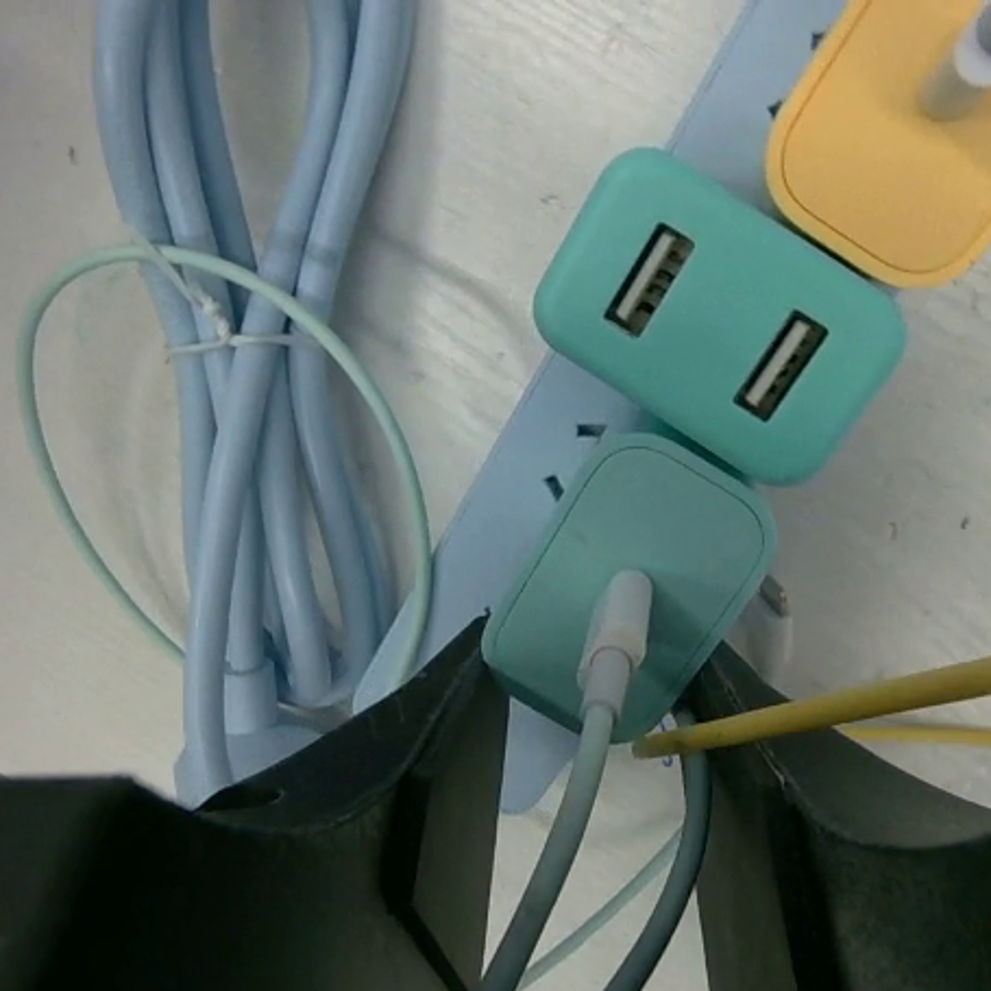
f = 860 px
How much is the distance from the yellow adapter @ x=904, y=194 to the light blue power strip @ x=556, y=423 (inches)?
~3 in
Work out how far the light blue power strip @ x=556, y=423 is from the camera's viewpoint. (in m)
0.15 m.
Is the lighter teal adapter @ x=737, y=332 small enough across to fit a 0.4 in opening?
no
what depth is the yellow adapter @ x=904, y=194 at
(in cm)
10 cm.
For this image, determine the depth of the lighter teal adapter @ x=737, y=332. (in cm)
The lighter teal adapter @ x=737, y=332 sits about 10 cm away.
